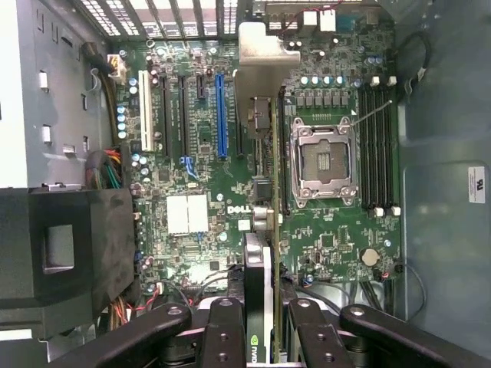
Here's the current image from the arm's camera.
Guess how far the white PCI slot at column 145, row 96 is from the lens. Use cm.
In camera coordinates, the white PCI slot at column 145, row 96 has a depth of 32.5 cm.
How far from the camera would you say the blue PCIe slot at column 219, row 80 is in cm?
From the viewpoint of this photo, the blue PCIe slot at column 219, row 80 is 33.6 cm away.
